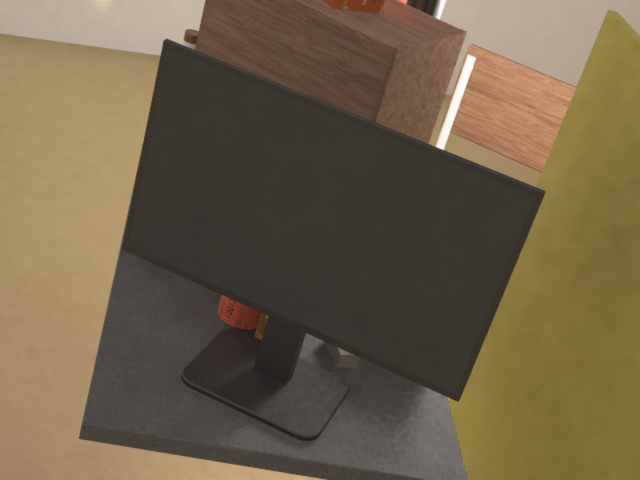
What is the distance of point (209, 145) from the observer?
145.0 centimetres

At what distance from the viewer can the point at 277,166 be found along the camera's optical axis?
1424 millimetres

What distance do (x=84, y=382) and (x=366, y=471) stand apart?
4.661 ft

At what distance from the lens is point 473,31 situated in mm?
5180

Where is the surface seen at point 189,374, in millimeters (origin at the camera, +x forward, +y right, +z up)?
(1531, -188, -193)

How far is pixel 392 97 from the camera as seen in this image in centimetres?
162.9

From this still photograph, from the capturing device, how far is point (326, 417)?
1528mm

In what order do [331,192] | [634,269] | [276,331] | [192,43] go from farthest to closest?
[192,43] → [634,269] → [276,331] → [331,192]

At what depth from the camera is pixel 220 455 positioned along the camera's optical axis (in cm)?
144.1

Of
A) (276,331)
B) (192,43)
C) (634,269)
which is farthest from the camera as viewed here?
(192,43)

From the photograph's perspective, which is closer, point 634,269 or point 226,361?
point 226,361

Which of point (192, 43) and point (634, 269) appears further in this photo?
point (192, 43)

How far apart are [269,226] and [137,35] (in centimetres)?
343.5

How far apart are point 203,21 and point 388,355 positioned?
0.658 meters

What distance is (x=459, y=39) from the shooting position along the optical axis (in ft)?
5.672

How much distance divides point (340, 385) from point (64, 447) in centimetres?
113.2

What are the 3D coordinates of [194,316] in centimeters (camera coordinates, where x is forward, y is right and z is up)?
(167.6, -19.8, -12.0)

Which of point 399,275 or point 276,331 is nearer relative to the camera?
point 399,275

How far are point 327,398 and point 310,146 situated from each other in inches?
15.59

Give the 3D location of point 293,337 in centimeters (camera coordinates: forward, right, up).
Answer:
(153.2, -3.8, -14.0)

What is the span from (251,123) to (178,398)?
400mm

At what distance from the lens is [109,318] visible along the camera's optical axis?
5.293ft

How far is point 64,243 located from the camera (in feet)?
10.678
